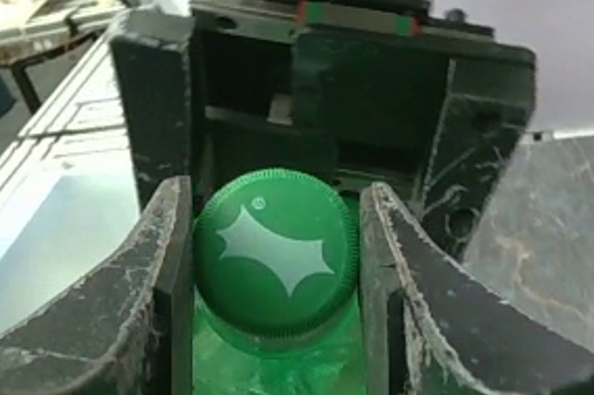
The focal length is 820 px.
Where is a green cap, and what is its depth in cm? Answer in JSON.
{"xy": [277, 235], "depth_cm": 13.0}
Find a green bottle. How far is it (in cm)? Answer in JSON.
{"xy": [281, 373], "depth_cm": 13.4}
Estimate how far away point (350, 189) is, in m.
0.254
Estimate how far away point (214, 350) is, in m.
0.133
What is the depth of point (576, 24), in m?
0.773
